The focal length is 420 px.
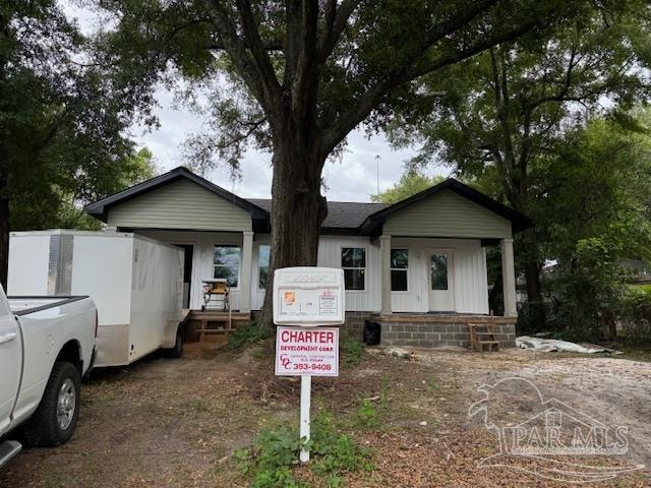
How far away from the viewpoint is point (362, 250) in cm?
1406

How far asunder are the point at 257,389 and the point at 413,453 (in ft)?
8.70

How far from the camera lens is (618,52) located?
48.6 feet

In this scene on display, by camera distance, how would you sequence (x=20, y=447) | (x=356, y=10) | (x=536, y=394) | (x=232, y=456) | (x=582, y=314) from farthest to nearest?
1. (x=582, y=314)
2. (x=356, y=10)
3. (x=536, y=394)
4. (x=232, y=456)
5. (x=20, y=447)

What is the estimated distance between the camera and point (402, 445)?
3.91 metres

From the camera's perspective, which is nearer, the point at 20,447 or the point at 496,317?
the point at 20,447

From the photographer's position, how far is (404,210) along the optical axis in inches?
494

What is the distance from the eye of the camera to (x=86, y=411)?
504 cm

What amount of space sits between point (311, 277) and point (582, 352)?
34.3 ft

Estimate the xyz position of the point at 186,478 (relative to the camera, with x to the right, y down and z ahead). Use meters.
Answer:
(-1.12, 1.89, 3.39)

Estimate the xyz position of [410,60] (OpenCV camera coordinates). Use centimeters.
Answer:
(175, -378, 866)

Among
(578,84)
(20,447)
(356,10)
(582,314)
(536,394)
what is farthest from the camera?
(578,84)

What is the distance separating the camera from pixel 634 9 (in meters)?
11.8

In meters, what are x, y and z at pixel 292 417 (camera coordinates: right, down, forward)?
(-0.38, 1.97, 4.79)

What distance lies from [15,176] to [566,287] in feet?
57.6

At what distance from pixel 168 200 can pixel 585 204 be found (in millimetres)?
14624

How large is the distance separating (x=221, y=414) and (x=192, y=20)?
956 cm

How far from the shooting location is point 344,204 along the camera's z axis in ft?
54.5

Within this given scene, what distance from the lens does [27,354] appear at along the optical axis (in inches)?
130

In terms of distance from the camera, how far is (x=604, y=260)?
1272 centimetres

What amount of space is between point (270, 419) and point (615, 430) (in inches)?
142

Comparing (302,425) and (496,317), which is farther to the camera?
(496,317)
